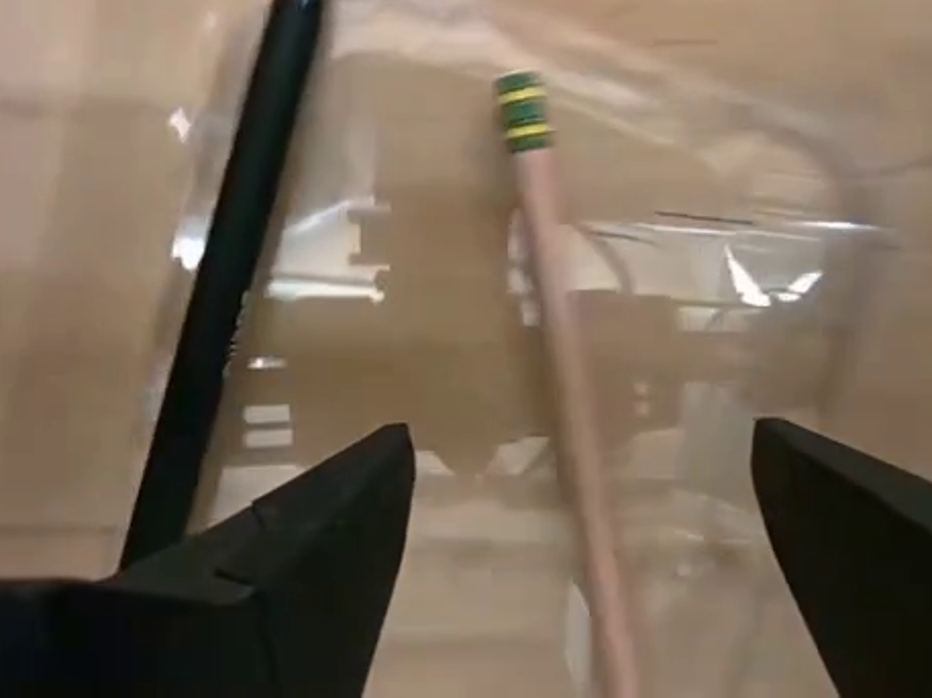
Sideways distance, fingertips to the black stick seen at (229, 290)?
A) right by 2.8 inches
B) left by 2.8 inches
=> B)
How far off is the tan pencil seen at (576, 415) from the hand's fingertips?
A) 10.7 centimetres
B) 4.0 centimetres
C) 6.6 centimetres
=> B)
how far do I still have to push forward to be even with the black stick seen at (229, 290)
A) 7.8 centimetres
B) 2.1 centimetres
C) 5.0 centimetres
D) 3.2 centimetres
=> D)
